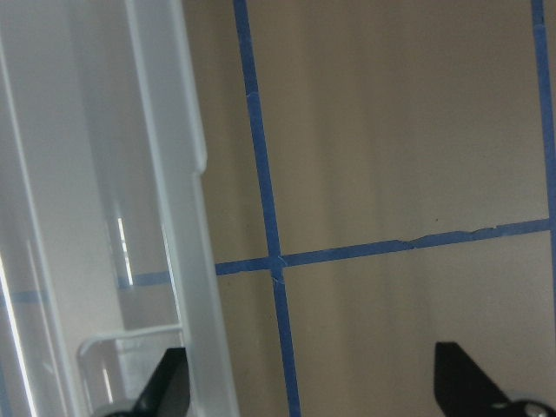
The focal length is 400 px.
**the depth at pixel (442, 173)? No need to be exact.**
33 centimeters or so.

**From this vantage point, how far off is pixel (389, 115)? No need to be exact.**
32 centimeters.

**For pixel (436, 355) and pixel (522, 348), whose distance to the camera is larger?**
Pixel (522, 348), by depth.

